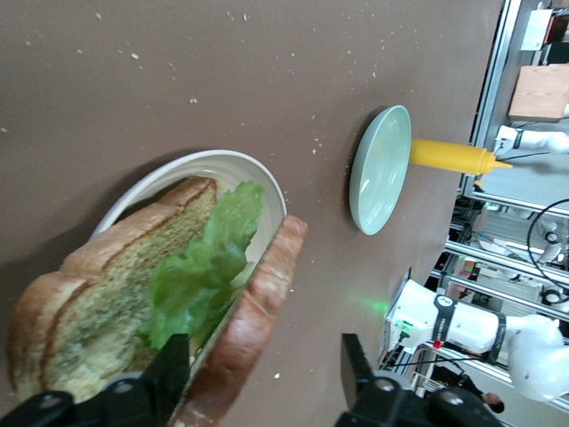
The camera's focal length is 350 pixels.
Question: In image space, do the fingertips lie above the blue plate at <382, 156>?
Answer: No

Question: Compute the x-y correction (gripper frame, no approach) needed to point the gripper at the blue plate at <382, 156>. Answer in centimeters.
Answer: 16.1 centimeters right and 12.6 centimeters up

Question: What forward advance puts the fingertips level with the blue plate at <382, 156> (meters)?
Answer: 0.396 meters

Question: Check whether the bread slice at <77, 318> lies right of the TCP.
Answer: No

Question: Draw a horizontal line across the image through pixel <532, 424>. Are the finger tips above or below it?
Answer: Above

